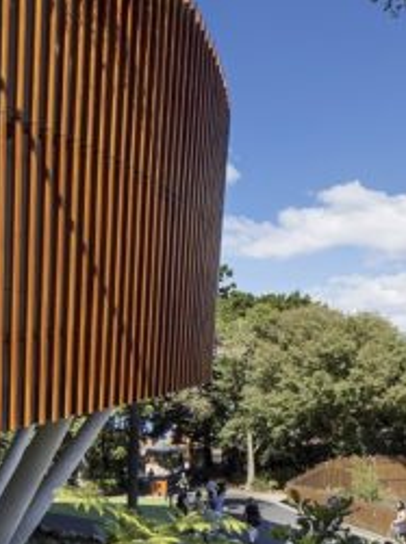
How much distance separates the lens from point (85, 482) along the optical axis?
3656 centimetres

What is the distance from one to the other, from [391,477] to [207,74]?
28.9 meters

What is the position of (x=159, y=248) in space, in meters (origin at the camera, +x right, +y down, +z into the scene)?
(-0.49, -0.24, 9.27)

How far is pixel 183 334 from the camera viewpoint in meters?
10.6

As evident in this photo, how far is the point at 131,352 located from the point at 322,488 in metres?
29.5

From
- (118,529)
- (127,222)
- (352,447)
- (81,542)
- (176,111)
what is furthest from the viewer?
(352,447)

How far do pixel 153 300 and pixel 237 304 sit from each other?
1984 inches

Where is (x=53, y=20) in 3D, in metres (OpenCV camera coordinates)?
(-1.26, -2.08, 7.20)

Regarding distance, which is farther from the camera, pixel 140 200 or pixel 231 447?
pixel 231 447

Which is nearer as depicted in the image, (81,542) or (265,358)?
(81,542)

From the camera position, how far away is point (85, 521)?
26.1 meters

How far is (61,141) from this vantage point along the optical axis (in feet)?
23.6

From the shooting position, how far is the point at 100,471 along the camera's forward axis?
1502 inches

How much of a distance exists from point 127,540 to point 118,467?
33703mm

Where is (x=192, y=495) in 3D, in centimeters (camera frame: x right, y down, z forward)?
(-44, 859, 2962)

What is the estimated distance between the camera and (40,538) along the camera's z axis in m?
19.1

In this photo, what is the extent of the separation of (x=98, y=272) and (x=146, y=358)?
61.4 inches

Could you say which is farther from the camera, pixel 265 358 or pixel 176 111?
pixel 265 358

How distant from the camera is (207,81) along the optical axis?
37.2 feet

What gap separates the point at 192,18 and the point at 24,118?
4236 millimetres

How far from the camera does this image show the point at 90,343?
7.54 meters

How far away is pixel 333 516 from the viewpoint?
6860mm

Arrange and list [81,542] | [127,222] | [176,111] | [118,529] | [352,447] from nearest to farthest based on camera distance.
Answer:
[118,529] → [127,222] → [176,111] → [81,542] → [352,447]
